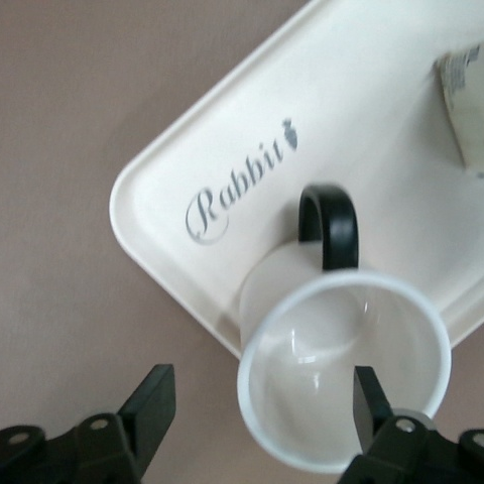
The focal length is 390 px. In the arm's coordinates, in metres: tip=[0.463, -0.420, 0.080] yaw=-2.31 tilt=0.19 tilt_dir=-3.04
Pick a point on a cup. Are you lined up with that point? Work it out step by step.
Cup: at (319, 317)
Spot straight below the gripper: (261, 383)
Offset right in the picture ≈ 0.042 m
Offset up in the picture ≈ -0.003 m
Picture right, in the arm's axes = (cos(yaw), sin(yaw)) = (cos(-2.31), sin(-2.31)) = (-0.674, -0.739)
Picture up, in the arm's axes = (-sin(yaw), cos(yaw)) = (0.739, -0.674)
Move = offset right × picture right + offset up × picture up = 0.042 × (-0.674, -0.739) + (-0.003) × (0.739, -0.674) = (-0.031, -0.029) m
Goal = tip + move = (0.463, -0.420) + (-0.031, -0.029) = (0.432, -0.449) m
Length of the move = √((-0.031)² + (-0.029)²) = 0.042 m
Lined up (within 0.02 m)? 0.042 ≥ 0.02, so no
